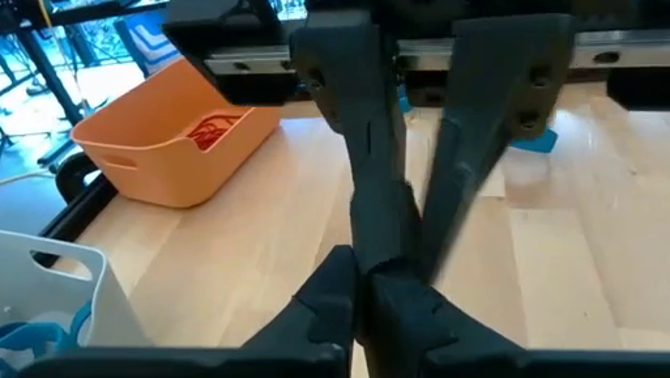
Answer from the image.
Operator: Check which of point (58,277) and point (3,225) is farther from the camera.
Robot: point (3,225)
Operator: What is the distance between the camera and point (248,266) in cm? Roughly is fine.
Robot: 32
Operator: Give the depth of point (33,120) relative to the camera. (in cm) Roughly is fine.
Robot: 299
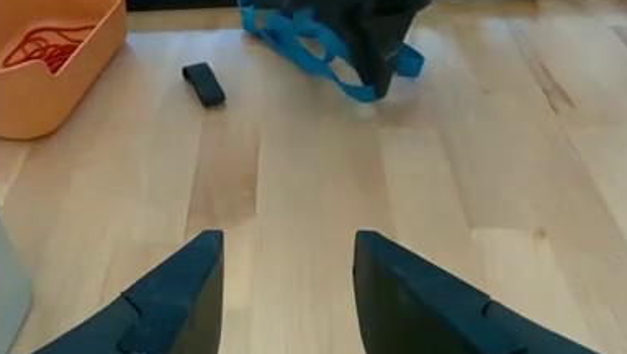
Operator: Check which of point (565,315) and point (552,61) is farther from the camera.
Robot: point (552,61)
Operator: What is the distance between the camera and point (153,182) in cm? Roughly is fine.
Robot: 38
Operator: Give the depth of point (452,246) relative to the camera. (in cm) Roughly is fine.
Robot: 34
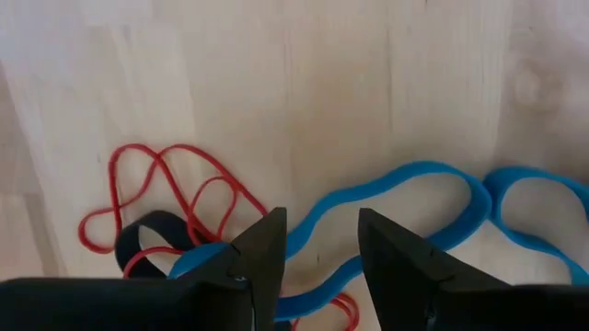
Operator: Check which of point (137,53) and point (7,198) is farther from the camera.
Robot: point (7,198)
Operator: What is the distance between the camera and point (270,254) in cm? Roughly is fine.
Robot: 7
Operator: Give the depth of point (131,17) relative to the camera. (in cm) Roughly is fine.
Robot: 13
